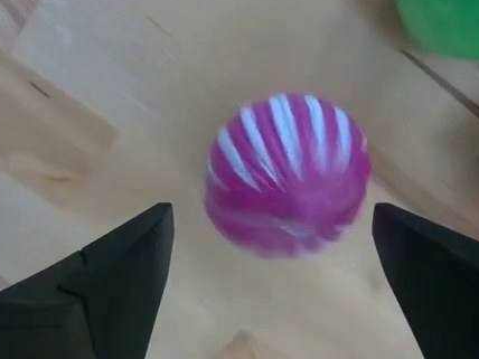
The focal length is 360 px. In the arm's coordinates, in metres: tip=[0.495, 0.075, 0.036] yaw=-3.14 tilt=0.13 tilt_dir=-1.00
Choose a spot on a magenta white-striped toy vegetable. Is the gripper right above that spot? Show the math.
Magenta white-striped toy vegetable: at (289, 162)
Going straight down, the gripper lands at: (284, 210)
Gap right in the picture ≈ 0.001 m
Gap up in the picture ≈ 0.016 m
Picture right, in the arm's axes = (cos(yaw), sin(yaw)) = (cos(-3.14), sin(-3.14)) = (-1.000, -0.002)
Picture up, in the arm's axes = (-sin(yaw), cos(yaw)) = (0.002, -1.000)
Move = gap right × picture right + gap up × picture up = 0.001 × (-1.000, -0.002) + 0.016 × (0.002, -1.000) = (-0.001, -0.016) m
Goal = tip + move = (0.495, 0.075) + (-0.001, -0.016) = (0.494, 0.059) m
Distance to move = √((-0.001)² + (-0.016)²) = 0.016 m
Lined up (within 0.02 m)? 0.016 < 0.02, so yes
